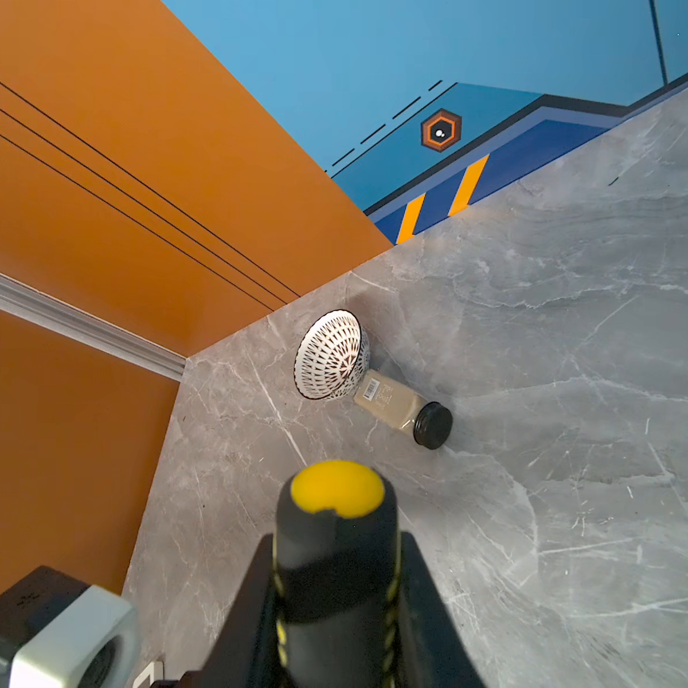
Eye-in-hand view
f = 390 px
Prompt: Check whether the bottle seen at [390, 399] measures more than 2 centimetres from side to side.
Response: yes

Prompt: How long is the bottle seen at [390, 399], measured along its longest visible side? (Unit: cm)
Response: I make the bottle seen at [390, 399] about 10.6 centimetres.

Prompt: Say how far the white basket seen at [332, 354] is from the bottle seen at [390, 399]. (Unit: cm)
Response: The distance is about 14.8 centimetres.

